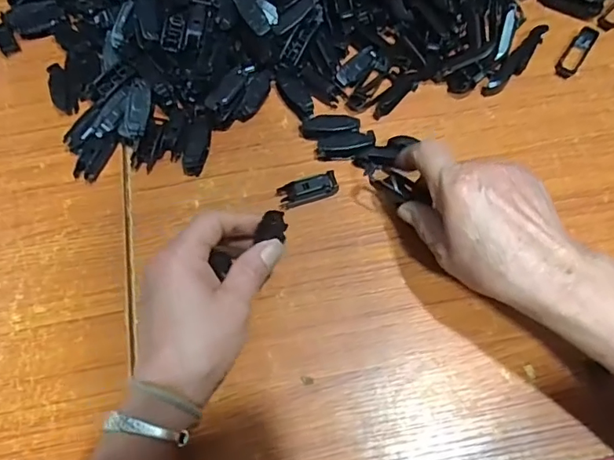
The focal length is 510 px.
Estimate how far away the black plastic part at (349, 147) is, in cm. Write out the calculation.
Edge pixels: (315, 150), (376, 141)
True span ~ 5.2 cm
Span in the image = sqrt((376 - 315)**2 + (150 - 141)**2) = 62 px
Distance = focal length * true span / span in the image = 510 * 5.2 / 62 = 42.8 cm
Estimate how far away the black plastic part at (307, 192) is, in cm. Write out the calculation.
Edge pixels: (276, 195), (336, 178)
True span ~ 5.1 cm
Span in the image = sqrt((336 - 276)**2 + (195 - 178)**2) = 62 px
Distance = focal length * true span / span in the image = 510 * 5.1 / 62 = 42.0 cm
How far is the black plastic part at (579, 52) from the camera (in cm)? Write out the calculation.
Edge pixels: (592, 28), (560, 77)
True span ~ 5.5 cm
Span in the image = sqrt((592 - 560)**2 + (77 - 28)**2) = 59 px
Distance = focal length * true span / span in the image = 510 * 5.5 / 59 = 47.5 cm
